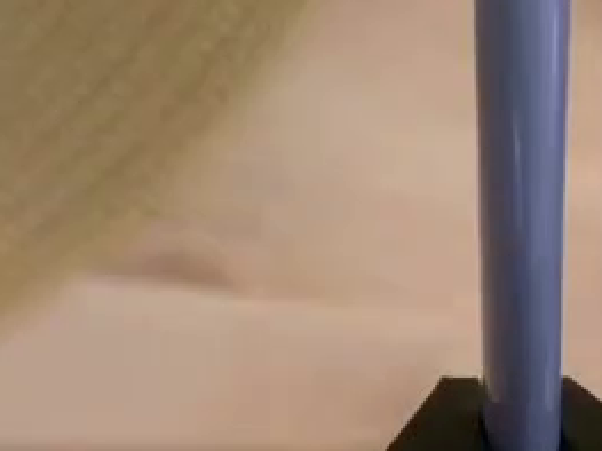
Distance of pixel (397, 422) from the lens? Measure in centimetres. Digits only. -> 20.4
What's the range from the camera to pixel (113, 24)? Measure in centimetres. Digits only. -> 13.5
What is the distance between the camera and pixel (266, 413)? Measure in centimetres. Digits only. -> 18.8
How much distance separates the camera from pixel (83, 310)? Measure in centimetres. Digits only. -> 16.0
